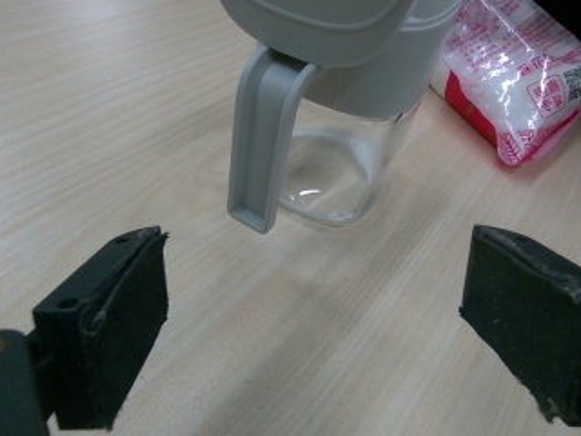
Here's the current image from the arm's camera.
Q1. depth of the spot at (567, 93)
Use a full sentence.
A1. Along the camera's viewing axis, the spot at (567, 93) is 26.2 centimeters out.

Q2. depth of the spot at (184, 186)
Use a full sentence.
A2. Along the camera's viewing axis, the spot at (184, 186) is 21.2 centimeters out.

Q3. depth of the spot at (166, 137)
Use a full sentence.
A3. Along the camera's viewing axis, the spot at (166, 137) is 23.9 centimeters out.

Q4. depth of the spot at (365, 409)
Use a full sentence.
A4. Along the camera's viewing axis, the spot at (365, 409) is 14.1 centimeters out.

